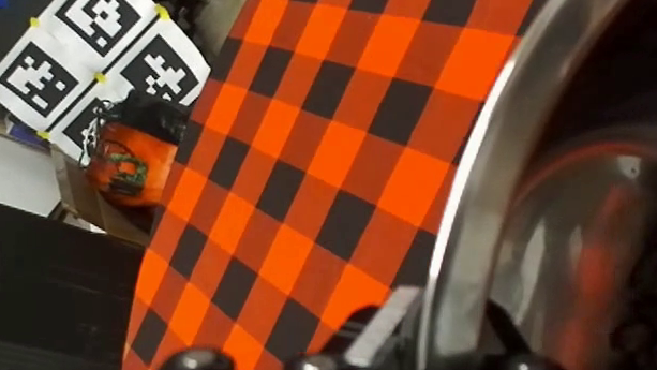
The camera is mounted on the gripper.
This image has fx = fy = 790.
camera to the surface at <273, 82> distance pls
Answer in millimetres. It's roughly 647 millimetres from the lens.
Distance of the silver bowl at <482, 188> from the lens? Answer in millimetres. 132 millimetres.
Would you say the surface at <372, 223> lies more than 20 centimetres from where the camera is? yes
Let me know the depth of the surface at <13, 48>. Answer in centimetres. The camera is 219.7 centimetres from the surface at <13, 48>.
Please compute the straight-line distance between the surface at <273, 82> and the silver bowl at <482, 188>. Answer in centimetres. About 52.6 centimetres, straight-line.
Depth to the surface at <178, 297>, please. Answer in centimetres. Depth: 65.5 centimetres.
